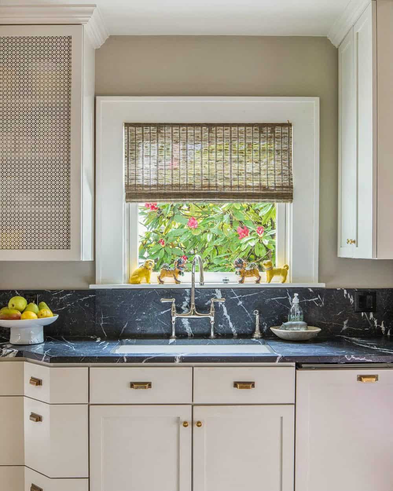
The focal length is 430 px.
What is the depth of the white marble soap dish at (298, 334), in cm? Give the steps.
Edge pixels: (270, 331), (320, 331)
Actual size ≈ 26.0 cm
Size in pixels = 320 − 270 = 50 px
Distance = focal length × actual size ÷ size in pixels = 430 × 26.0 ÷ 50 = 223.6 cm
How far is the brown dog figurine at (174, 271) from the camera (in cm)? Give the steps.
Edge pixels: (158, 282), (186, 256)
Actual size ≈ 22.0 cm
Size in pixels = √((186 − 158)² + (282 − 256)²) = 38 px
Distance = focal length × actual size ÷ size in pixels = 430 × 22.0 ÷ 38 = 248.9 cm
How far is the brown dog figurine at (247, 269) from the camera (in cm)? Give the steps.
Edge pixels: (235, 271), (259, 271)
Actual size ≈ 13.9 cm
Size in pixels = 259 − 235 = 24 px
Distance = focal length × actual size ÷ size in pixels = 430 × 13.9 ÷ 24 = 249.0 cm
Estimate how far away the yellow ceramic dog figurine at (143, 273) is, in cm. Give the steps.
Edge pixels: (129, 283), (153, 260)
Actual size ≈ 18.8 cm
Size in pixels = √((153 − 129)² + (283 − 260)²) = 33 px
Distance = focal length × actual size ÷ size in pixels = 430 × 18.8 ÷ 33 = 245.0 cm
